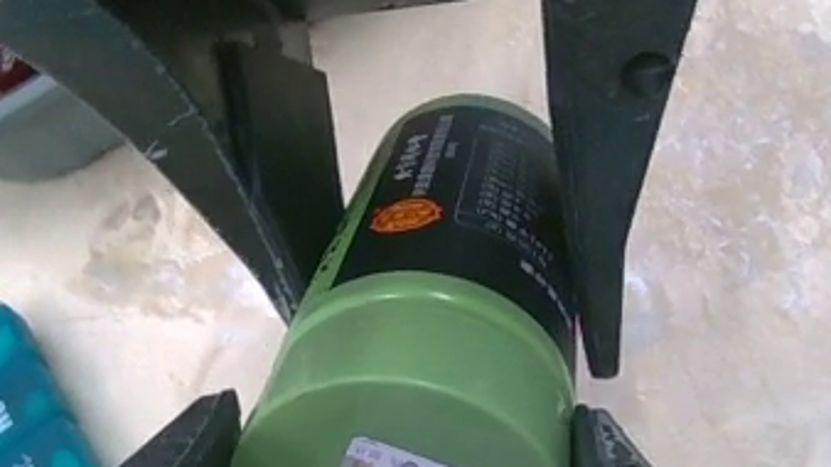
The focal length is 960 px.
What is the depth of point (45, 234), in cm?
39.4
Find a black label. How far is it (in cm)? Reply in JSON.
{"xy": [463, 205], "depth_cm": 16.6}
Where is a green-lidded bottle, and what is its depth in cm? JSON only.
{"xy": [404, 453], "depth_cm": 12.8}
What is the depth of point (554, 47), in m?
0.13
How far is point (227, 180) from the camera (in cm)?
16.1
